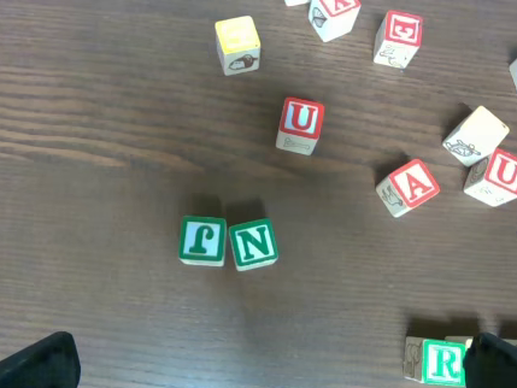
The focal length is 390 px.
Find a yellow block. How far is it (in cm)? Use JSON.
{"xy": [236, 31], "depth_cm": 30.3}
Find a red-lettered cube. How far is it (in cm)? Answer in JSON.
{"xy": [407, 187], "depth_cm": 28.5}
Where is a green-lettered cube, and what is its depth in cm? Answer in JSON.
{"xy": [201, 236], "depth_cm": 26.6}
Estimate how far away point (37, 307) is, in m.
0.277
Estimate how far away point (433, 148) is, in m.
0.327
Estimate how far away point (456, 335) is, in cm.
29.3
